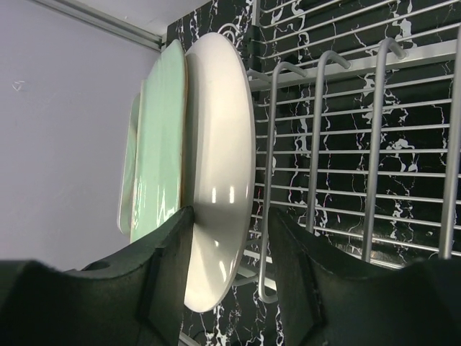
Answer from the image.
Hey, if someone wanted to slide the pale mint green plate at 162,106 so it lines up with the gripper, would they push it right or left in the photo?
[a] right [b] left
a
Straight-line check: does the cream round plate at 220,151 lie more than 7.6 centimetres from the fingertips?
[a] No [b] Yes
a
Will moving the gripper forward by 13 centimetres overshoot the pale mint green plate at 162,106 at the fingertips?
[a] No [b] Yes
b
